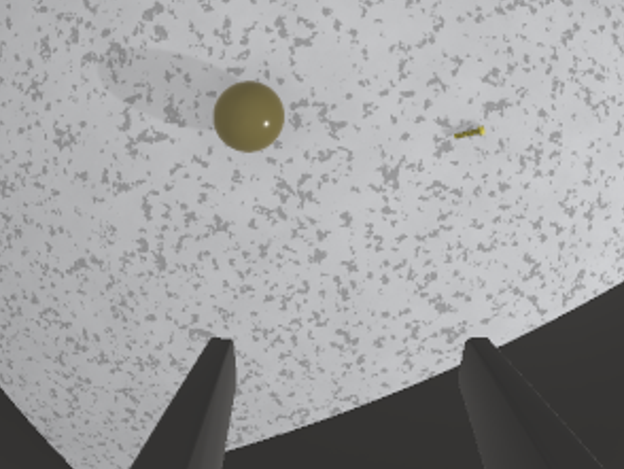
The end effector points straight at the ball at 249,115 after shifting 6.6 cm to the left and 3.1 cm up.
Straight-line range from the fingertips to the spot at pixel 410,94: 37.2 cm.
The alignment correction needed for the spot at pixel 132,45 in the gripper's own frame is 19.6 cm to the left and 10.2 cm up.
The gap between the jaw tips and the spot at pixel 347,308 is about 40.8 cm.
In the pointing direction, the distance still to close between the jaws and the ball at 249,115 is 29.5 cm.
